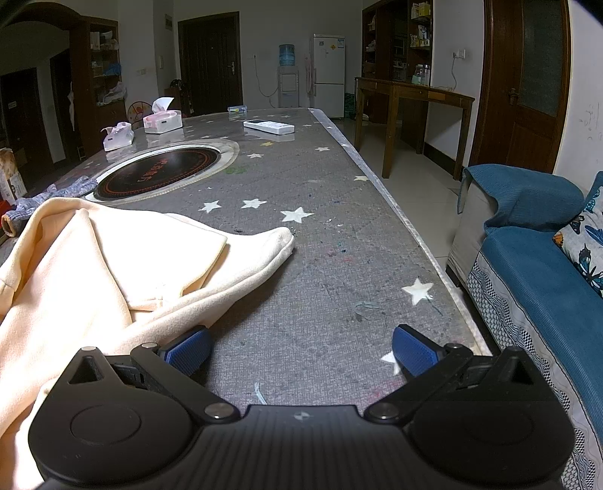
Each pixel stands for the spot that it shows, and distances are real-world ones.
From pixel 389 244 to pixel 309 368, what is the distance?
133 mm

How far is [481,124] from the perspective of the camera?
166.2 centimetres

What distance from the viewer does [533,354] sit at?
1.864 ft

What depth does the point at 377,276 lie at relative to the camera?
0.197 metres

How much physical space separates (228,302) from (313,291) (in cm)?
6.0

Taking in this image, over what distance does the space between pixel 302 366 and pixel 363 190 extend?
23.0 cm

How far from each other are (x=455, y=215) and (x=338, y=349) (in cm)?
184.5

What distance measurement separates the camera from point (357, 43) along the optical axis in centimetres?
355.7

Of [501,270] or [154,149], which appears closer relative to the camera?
[154,149]

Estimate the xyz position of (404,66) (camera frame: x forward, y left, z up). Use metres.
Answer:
(3.360, -1.607, 3.026)

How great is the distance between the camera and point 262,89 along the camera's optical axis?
4007 millimetres

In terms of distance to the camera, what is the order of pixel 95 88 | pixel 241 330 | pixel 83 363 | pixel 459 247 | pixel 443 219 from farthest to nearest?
pixel 95 88
pixel 443 219
pixel 459 247
pixel 241 330
pixel 83 363

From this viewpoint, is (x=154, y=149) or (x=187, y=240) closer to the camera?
(x=187, y=240)

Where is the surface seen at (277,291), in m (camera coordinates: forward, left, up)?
(0.185, 0.015, -0.020)

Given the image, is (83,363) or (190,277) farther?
(190,277)

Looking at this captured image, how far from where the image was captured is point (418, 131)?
2.588m

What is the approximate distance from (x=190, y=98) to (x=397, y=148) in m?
3.411

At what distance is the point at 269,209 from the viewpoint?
0.274 metres

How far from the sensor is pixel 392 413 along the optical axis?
5.4cm

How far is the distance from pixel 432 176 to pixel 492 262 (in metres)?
1.657

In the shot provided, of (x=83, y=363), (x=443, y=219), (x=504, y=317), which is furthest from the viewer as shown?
(x=443, y=219)

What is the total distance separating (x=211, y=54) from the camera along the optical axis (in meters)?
3.506

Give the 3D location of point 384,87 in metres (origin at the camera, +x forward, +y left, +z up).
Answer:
(1.750, -0.628, 1.304)
